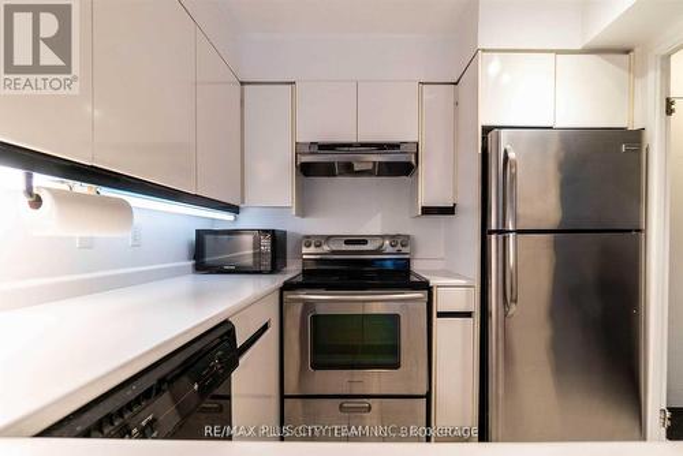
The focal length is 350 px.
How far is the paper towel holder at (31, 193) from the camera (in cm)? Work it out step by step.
Endpoints: (24, 171), (37, 209)
Physical size ≈ 10.3 cm
Size in the image = √((37 - 24)² + (209 - 171)²) = 40 px
Distance = focal length · physical size / size in the image = 350 · 10.3 / 40 = 90.1 cm
